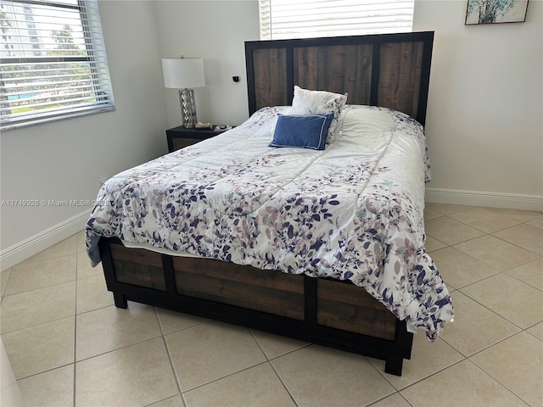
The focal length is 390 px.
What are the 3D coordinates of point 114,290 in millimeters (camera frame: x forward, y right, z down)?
(2133, -867, 482)

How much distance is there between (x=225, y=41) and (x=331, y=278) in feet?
9.57

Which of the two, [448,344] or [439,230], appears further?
[439,230]

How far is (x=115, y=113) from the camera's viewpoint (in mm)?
3512

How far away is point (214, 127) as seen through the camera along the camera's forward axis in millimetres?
3803

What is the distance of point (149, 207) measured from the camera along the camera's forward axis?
6.00 ft

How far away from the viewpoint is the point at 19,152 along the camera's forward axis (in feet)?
8.71

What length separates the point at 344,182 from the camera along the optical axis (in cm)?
175

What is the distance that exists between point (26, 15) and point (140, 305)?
2.20 m

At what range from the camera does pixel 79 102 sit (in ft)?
10.4

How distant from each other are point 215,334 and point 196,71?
2519 millimetres

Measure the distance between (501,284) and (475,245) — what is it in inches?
19.9

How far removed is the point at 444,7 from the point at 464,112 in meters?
0.85

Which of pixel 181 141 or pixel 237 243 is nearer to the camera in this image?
pixel 237 243

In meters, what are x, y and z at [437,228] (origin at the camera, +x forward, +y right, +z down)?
(3.01, 1.29, 0.20)

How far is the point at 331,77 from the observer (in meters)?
3.29

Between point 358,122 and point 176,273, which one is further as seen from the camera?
point 358,122

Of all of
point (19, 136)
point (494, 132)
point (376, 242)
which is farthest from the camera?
point (494, 132)

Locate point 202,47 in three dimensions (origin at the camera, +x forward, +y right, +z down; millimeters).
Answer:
(3834, -689, -1550)

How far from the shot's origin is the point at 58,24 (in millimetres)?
2955

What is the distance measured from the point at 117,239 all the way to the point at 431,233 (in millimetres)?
2216

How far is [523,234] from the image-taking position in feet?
9.45

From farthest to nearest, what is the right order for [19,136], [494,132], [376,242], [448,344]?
1. [494,132]
2. [19,136]
3. [448,344]
4. [376,242]
